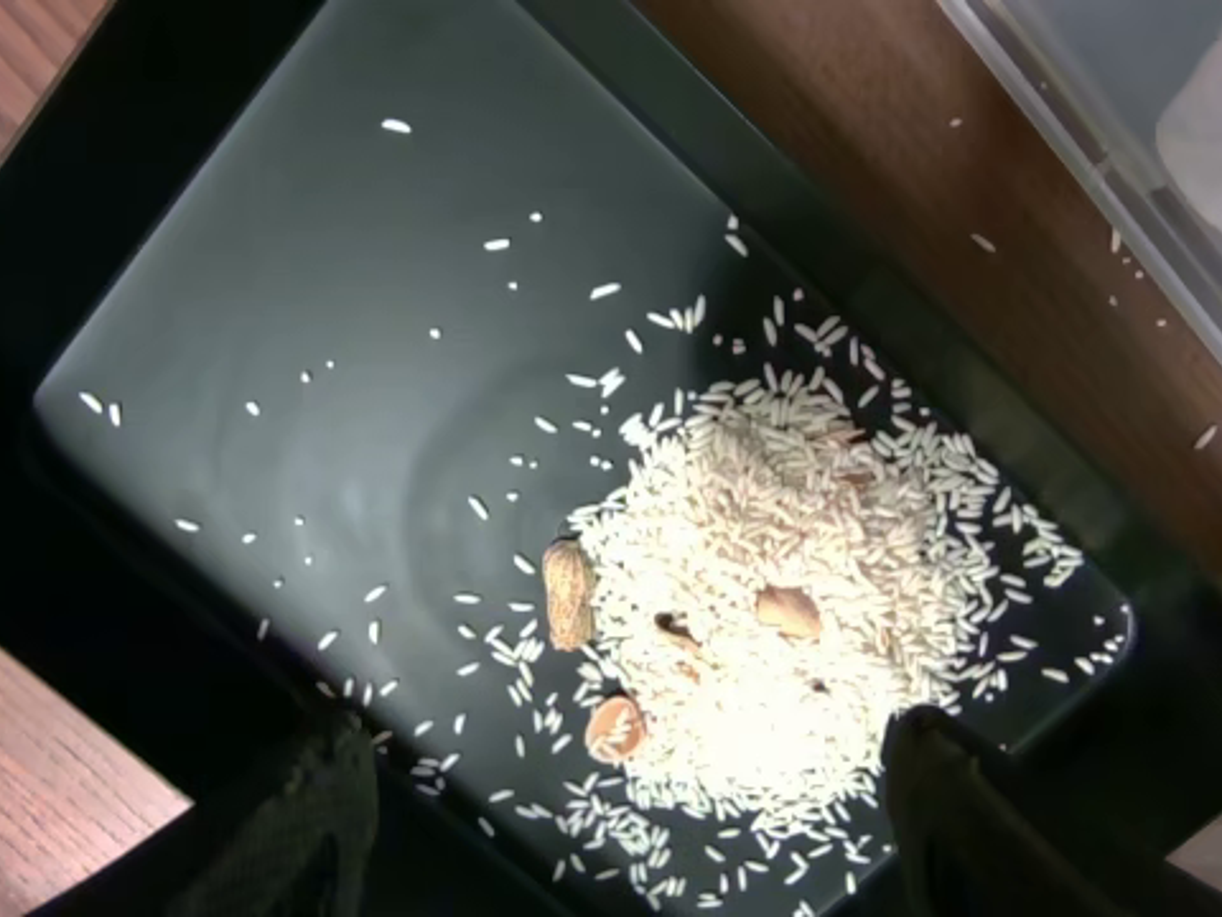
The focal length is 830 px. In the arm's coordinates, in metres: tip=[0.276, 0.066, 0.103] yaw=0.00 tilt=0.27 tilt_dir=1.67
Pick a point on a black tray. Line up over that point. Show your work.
Black tray: pixel (14, 500)
Where the gripper would land: (631, 516)
Offset right in the image ≈ -0.154 m
Offset up in the image ≈ 0.002 m
Image right, in the arm's axes = (cos(yaw), sin(yaw)) = (cos(0.00), sin(0.00)) = (1.000, 0.000)
Image up, in the arm's axes = (-sin(yaw), cos(yaw)) = (0.000, 1.000)
Move = offset right × image right + offset up × image up = -0.154 × (1.000, 0.000) + 0.002 × (0.000, 1.000) = (-0.154, 0.002) m
Target = tip + move = (0.276, 0.066) + (-0.154, 0.002) = (0.122, 0.068) m
Length of the move = √((-0.154)² + 0.002²) = 0.154 m
Already lined up (within 0.02 m)? 0.154 ≥ 0.02, so no
